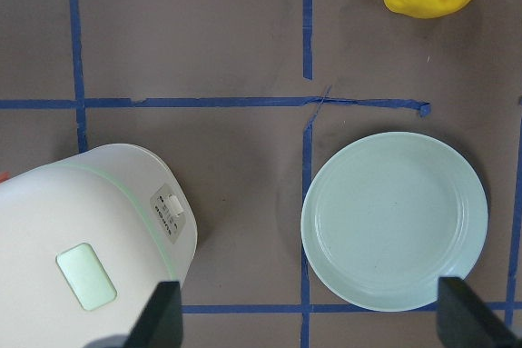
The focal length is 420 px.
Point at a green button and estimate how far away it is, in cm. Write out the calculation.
Position in the image: (83, 269)
Edge pixels: (71, 249), (102, 305)
Size in the image = √((102 - 71)² + (305 - 249)²) = 64 px
Physical size ≈ 4.4 cm
Depth = focal length × physical size / size in the image = 420 × 4.4 / 64 = 28.9 cm
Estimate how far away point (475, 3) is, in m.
0.44
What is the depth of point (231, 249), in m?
0.47
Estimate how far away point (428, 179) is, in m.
0.46
